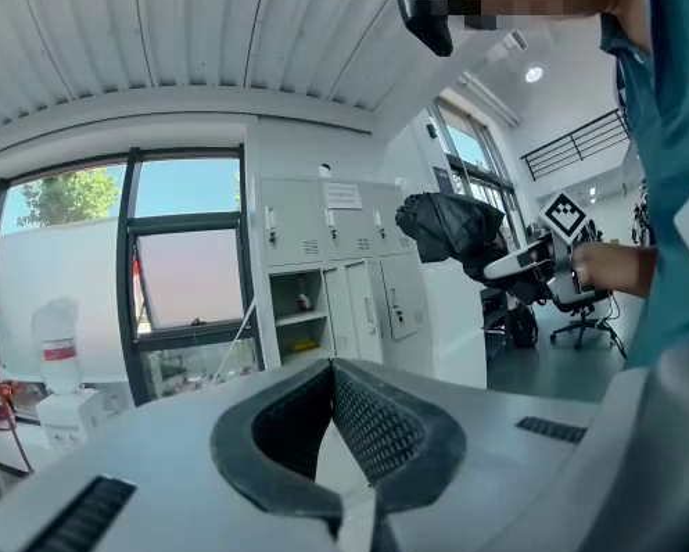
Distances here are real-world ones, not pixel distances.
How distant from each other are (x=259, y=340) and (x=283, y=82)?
218.4 cm

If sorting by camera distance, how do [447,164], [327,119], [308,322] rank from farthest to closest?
[447,164]
[327,119]
[308,322]

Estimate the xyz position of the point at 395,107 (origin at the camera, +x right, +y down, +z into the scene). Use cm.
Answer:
(52.6, -162.1, 163.9)

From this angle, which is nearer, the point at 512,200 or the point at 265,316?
the point at 265,316

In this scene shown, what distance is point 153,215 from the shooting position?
127.3 cm

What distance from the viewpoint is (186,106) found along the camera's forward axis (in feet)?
3.490

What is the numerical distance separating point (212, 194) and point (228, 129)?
58.1cm

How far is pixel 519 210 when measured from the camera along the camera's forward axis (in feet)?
15.535

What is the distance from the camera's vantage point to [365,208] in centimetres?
117.4

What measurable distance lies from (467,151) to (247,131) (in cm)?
453.4

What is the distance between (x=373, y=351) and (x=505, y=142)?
764.4 centimetres

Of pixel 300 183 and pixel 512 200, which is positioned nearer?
pixel 300 183

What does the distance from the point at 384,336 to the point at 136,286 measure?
191.9 cm

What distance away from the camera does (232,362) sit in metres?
1.515

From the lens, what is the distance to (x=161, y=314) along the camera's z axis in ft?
4.446

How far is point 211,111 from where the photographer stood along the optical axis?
120.6cm

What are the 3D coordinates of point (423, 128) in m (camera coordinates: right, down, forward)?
(1.173, -2.094, 2.496)

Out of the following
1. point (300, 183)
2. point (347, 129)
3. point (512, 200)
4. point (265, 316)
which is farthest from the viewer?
point (512, 200)

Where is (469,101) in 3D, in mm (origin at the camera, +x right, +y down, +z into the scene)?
(3400, -4485, 4009)

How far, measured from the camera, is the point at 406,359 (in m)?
1.197

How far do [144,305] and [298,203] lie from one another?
155.7 cm

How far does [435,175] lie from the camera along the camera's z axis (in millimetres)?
2385

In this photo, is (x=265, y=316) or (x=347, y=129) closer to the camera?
(x=265, y=316)
